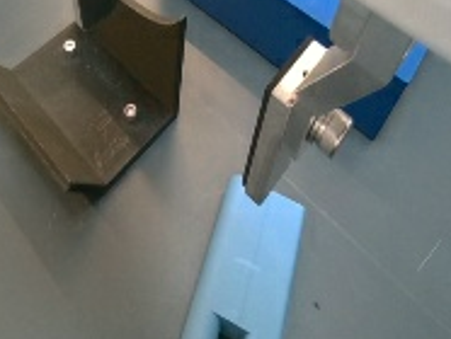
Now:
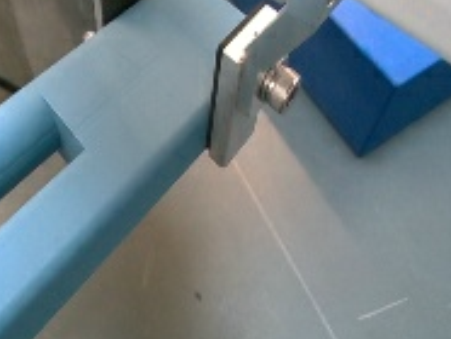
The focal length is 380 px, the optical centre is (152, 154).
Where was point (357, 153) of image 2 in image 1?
[371, 137]
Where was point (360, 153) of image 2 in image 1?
[373, 137]
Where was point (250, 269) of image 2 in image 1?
[333, 265]
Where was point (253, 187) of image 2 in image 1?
[309, 196]
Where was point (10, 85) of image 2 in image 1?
[84, 185]
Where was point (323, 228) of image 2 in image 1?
[370, 209]
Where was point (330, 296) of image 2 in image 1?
[394, 261]
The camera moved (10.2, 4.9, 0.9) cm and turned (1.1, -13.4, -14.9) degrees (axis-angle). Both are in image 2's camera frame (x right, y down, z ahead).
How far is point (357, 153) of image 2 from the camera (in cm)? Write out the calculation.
Match in image 1: (371, 137)
Lens distortion: small
Corrected for the turn = (371, 137) rotated by (-1.1, 13.4, 14.9) degrees = (505, 223)
Parallax in x = 505 - 357 = 148 px
Pixels from centre = 505 - 152 = 353 px
Depth = (focal length * move right - pixels from centre * move ahead) / parallax = (380 * 10.2 - 353 * 0.9) / 148 = (3876 - 317.7) / 148 = 3558.3 / 148 = 24.0 cm
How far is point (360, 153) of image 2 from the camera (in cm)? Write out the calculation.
Match in image 1: (373, 137)
Lens distortion: small
Corrected for the turn = (373, 137) rotated by (-1.1, 13.4, 14.9) degrees = (508, 223)
Parallax in x = 508 - 360 = 148 px
Pixels from centre = 508 - 152 = 356 px
Depth = (focal length * move right - pixels from centre * move ahead) / parallax = (380 * 10.2 - 356 * 0.9) / 148 = (3876 - 320.4) / 148 = 3555.6 / 148 = 24.0 cm
